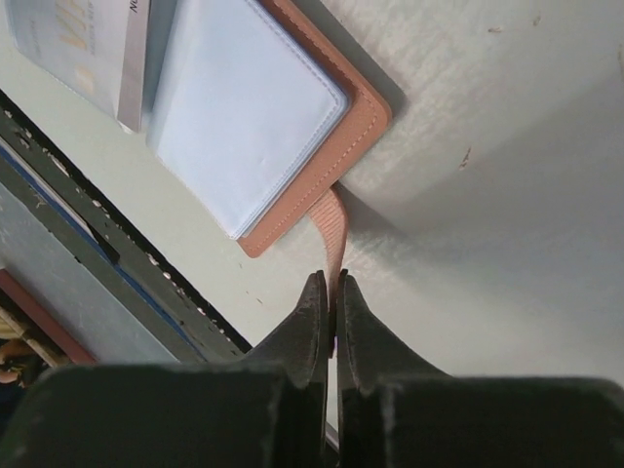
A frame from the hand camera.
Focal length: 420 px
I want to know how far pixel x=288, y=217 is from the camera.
16.1 cm.

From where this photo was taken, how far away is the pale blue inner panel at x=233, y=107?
14.1 cm.

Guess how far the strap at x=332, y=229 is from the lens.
15.6 cm.

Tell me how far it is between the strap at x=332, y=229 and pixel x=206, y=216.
8.8 cm.

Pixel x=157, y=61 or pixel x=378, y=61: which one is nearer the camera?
Pixel x=378, y=61.

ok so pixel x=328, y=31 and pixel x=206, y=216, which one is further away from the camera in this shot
Pixel x=206, y=216.

